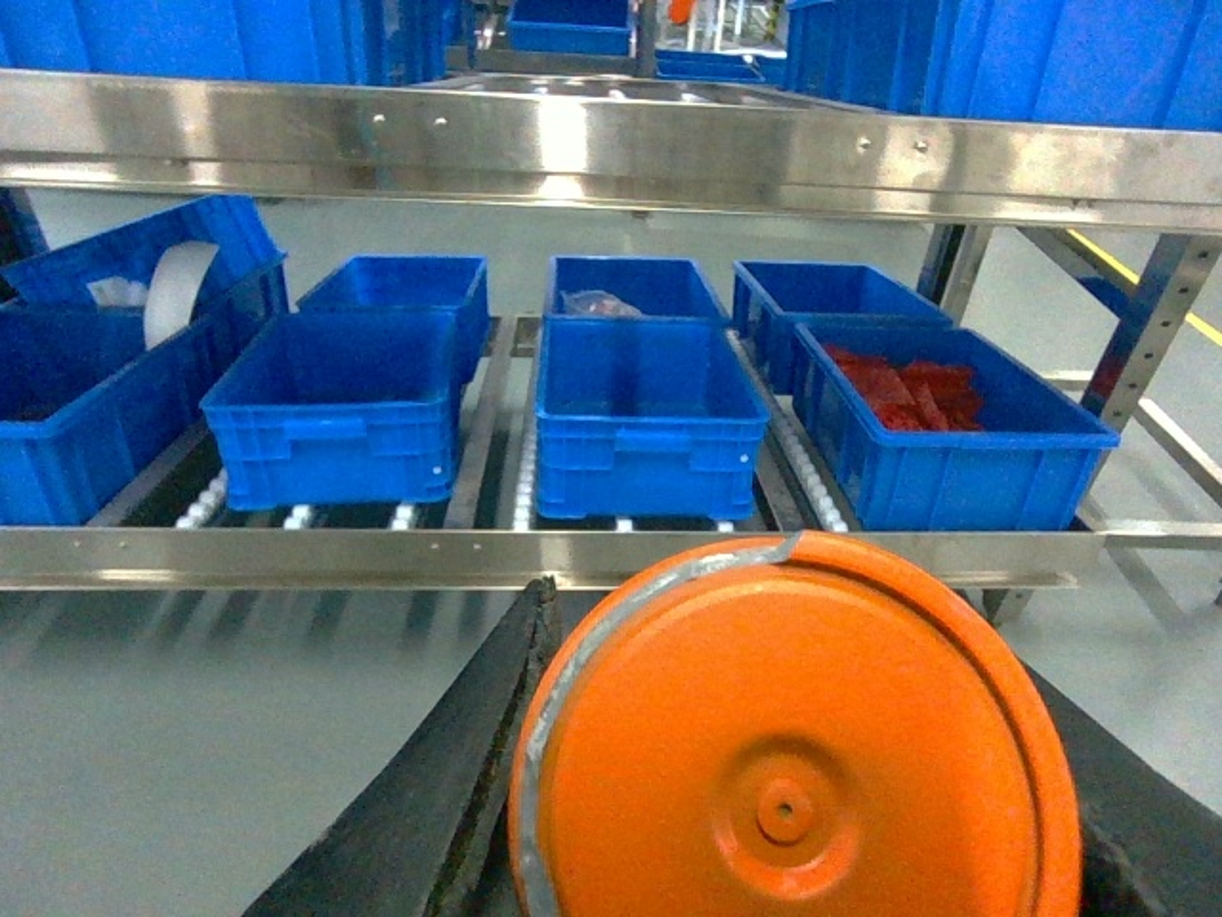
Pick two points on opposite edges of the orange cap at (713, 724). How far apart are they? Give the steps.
Actual span ≈ 4.5 cm
Edges: (524, 724), (1053, 724)
Span in the image = 1053 − 524 = 529 px
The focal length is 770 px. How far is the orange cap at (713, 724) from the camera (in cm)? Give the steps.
Depth = focal length × actual span ÷ span in the image = 770 × 4.5 ÷ 529 = 6.6 cm
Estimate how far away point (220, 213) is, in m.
1.520
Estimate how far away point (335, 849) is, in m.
0.061
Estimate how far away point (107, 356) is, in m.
1.366
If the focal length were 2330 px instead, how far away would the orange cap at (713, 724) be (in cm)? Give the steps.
Depth = focal length × actual span ÷ span in the image = 2330 × 4.5 ÷ 529 = 19.8 cm
